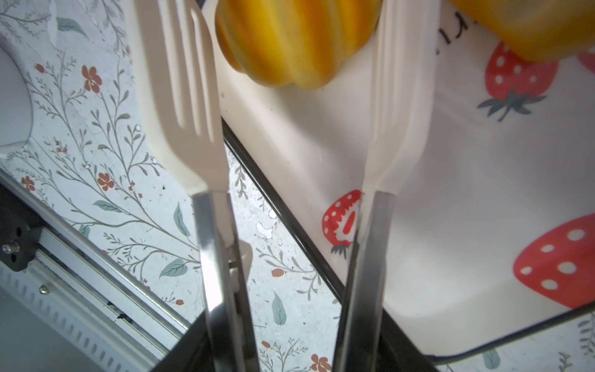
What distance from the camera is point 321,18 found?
0.281ft

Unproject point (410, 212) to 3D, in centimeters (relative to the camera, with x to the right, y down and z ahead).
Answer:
(7.6, 1.8, 13.6)

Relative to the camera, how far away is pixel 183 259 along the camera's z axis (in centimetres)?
18.4

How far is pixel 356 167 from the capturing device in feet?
0.446

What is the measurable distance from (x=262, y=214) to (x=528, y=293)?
176 mm

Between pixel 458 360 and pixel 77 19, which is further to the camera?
pixel 77 19

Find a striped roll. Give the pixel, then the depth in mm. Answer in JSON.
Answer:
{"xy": [290, 42], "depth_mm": 90}

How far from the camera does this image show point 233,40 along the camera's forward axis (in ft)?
0.324

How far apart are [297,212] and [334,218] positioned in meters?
0.027

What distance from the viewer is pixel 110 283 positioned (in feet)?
0.684

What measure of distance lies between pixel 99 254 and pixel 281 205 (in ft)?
0.662

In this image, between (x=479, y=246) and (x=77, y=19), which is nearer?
(x=479, y=246)

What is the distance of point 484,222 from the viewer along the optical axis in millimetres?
129

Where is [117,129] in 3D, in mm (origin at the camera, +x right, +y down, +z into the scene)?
(-145, -40, 169)

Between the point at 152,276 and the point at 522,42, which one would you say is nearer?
the point at 522,42

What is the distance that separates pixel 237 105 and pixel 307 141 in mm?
51

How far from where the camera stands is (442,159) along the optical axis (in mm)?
126

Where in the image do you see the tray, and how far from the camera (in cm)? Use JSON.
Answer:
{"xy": [451, 192], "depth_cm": 12.9}

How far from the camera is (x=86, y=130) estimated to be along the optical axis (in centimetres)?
17.6
